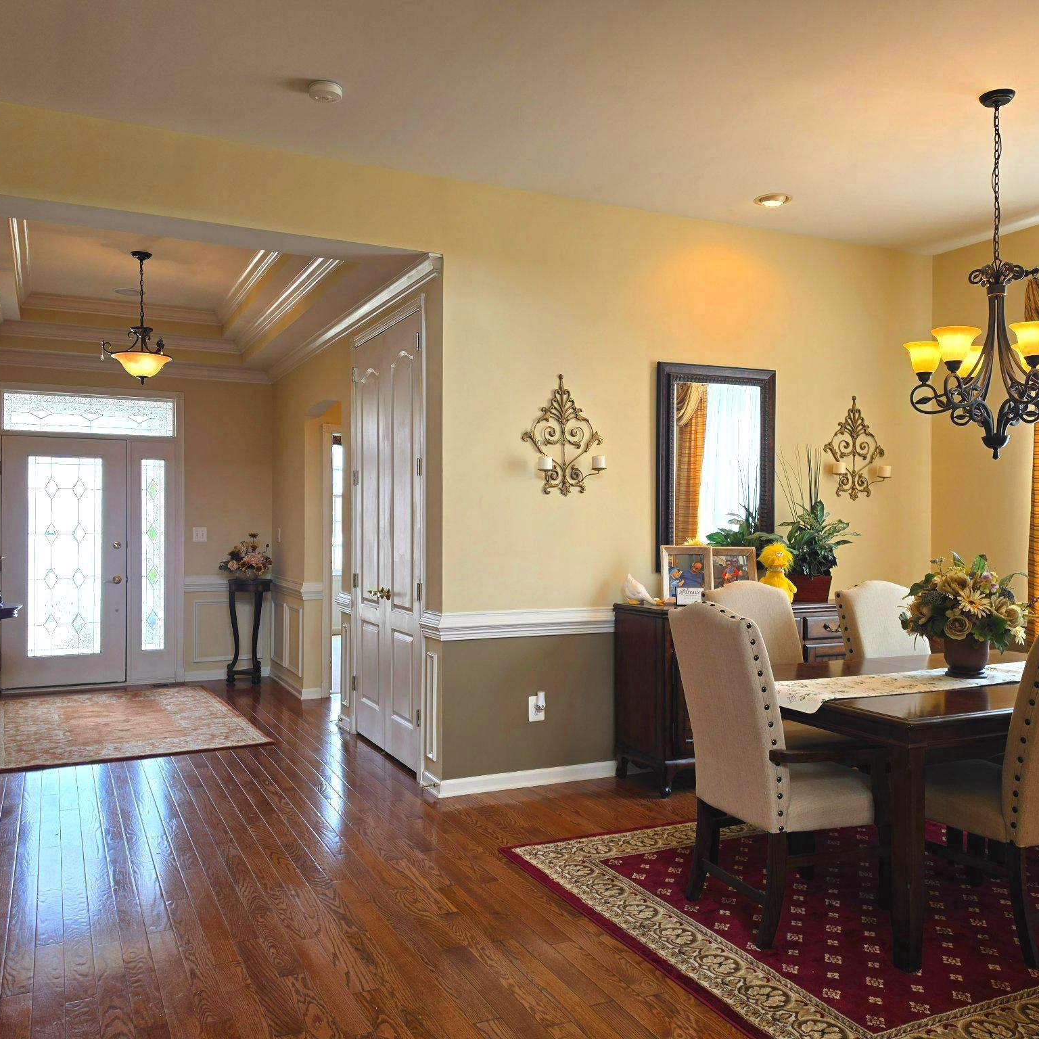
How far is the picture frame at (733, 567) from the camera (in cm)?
515.1
